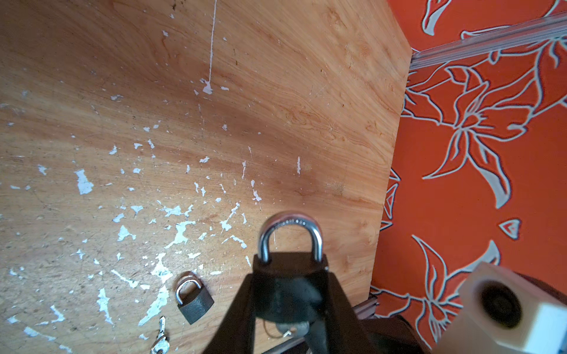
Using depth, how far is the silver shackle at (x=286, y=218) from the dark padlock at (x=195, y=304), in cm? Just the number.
22.6
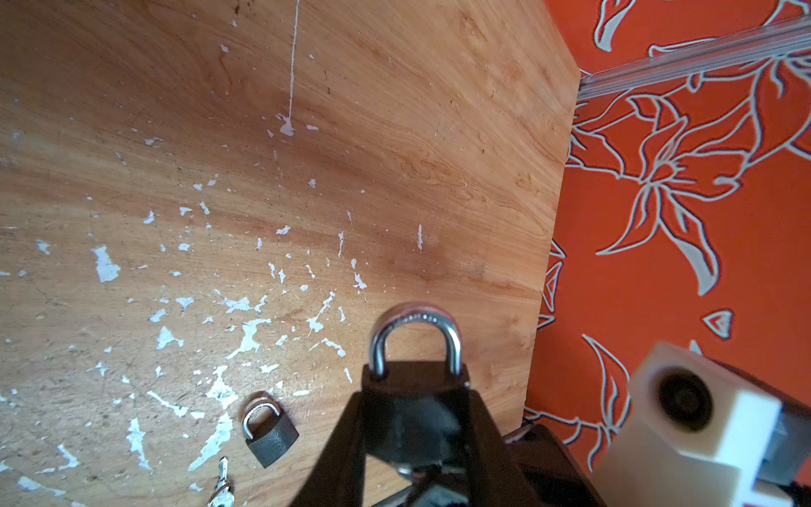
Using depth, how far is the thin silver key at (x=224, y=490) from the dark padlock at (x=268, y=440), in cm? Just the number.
4.3
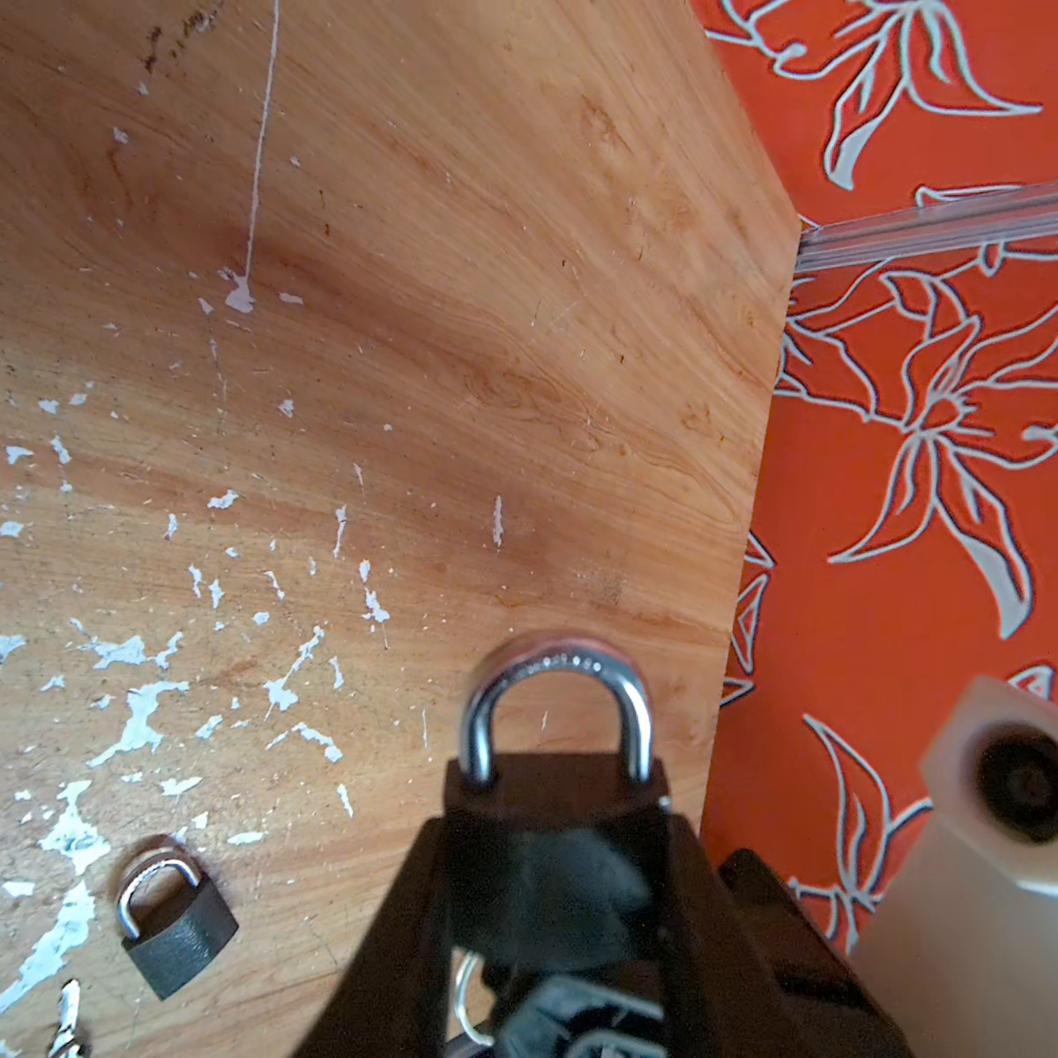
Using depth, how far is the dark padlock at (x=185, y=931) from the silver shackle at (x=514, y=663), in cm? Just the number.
24.0
